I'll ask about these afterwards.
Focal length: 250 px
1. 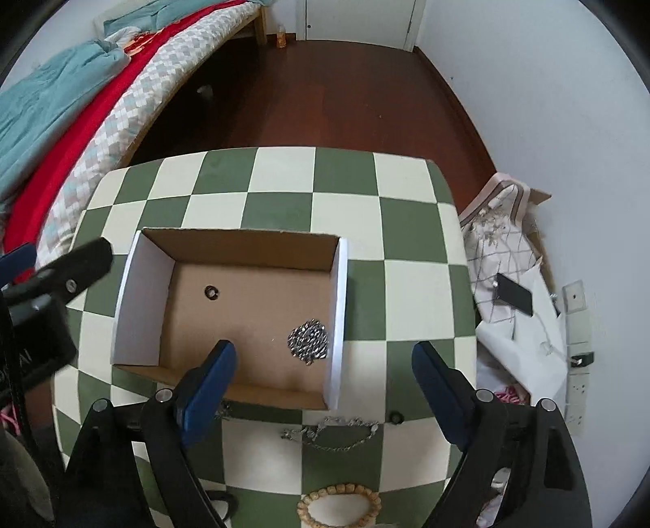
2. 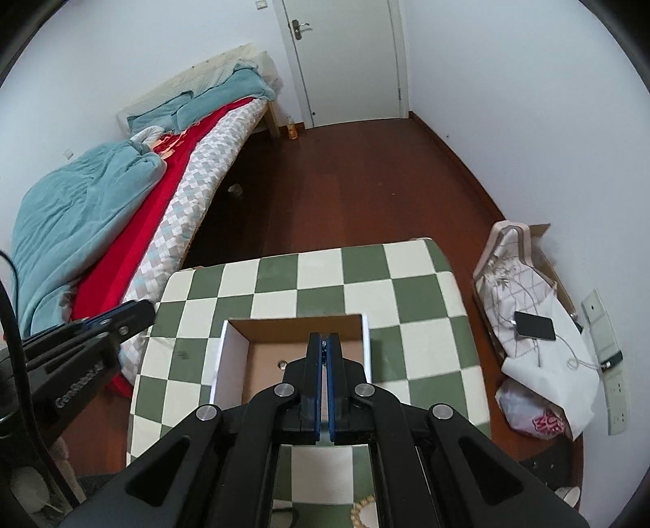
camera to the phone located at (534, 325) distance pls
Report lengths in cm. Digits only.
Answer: 49.2
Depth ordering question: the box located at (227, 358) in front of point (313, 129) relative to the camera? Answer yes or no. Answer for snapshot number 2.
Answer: Yes.
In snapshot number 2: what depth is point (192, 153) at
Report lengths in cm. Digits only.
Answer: 86.1
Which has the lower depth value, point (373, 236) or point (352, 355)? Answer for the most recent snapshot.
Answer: point (352, 355)
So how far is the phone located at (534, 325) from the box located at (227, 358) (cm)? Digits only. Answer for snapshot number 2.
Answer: 72.7
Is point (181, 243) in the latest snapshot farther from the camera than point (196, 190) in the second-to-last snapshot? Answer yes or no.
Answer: Yes.
